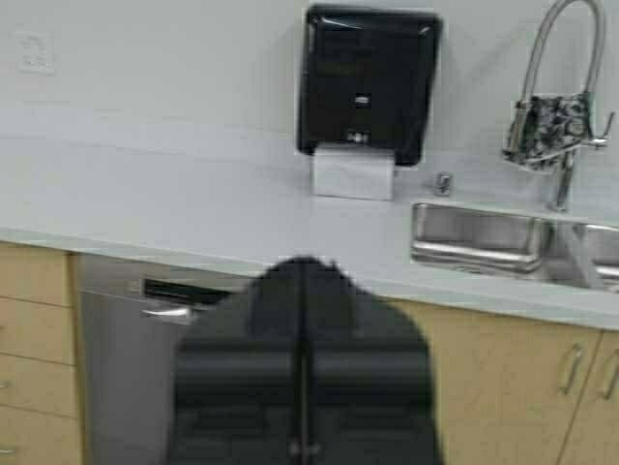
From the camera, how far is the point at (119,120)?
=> 5.4 feet.
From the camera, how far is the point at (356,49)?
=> 4.4 feet.
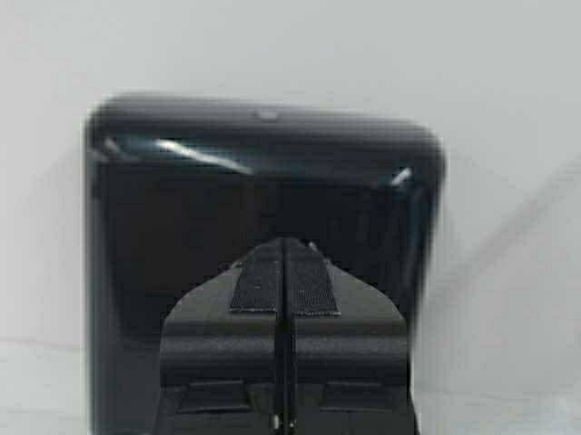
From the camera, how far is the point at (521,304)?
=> 2.2 feet.
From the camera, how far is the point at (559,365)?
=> 2.3 feet.
